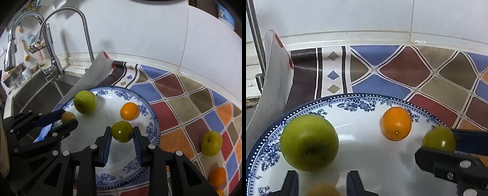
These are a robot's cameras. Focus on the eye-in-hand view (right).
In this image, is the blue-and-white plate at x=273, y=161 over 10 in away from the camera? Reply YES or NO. NO.
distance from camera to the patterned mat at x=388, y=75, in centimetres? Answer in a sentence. The patterned mat at x=388, y=75 lies at roughly 31.5 cm from the camera.
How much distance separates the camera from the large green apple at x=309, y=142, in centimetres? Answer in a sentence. The large green apple at x=309, y=142 has a depth from the camera of 14.3 cm.
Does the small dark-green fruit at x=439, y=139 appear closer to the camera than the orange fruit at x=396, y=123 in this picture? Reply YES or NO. YES.
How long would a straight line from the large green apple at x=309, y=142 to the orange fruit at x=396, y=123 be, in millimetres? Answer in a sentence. A straight line from the large green apple at x=309, y=142 to the orange fruit at x=396, y=123 would be 88 mm long.
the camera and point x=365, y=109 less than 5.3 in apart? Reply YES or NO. NO.
